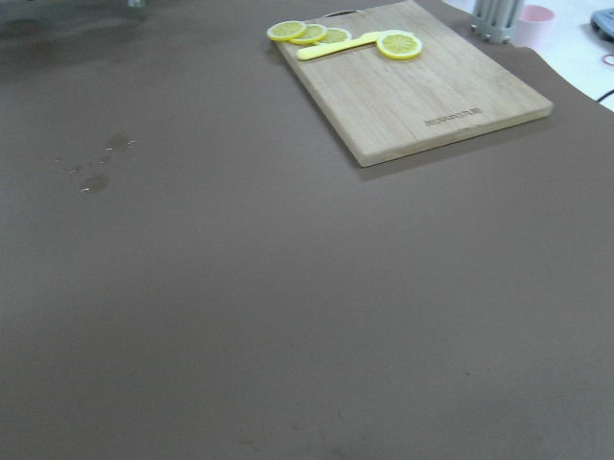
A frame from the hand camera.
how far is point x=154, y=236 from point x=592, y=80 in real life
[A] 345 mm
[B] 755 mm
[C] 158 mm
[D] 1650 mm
[B]
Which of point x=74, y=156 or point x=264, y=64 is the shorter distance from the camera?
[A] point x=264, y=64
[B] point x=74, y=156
[B]
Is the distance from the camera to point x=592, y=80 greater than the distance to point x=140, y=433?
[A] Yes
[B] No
[A]
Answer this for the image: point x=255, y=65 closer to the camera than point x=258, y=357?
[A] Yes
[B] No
[B]
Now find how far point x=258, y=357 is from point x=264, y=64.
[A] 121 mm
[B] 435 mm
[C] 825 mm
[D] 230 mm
[B]
